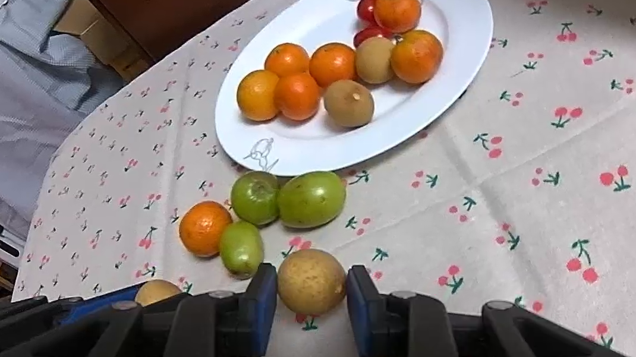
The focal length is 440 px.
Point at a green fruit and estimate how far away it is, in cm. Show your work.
Pixel: (313, 198)
Edge pixels: (279, 209), (346, 190)
Size in pixels = √((346 - 279)² + (209 - 190)²) = 70 px
Actual size ≈ 3.5 cm
Depth = focal length × actual size / size in pixels = 440 × 3.5 / 70 = 22.0 cm
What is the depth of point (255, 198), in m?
0.231
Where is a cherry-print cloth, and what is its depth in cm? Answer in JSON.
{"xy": [607, 180], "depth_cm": 15.9}
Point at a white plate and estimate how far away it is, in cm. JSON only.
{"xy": [455, 8], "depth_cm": 26.5}
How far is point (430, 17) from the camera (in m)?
0.279
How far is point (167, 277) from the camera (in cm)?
26.5
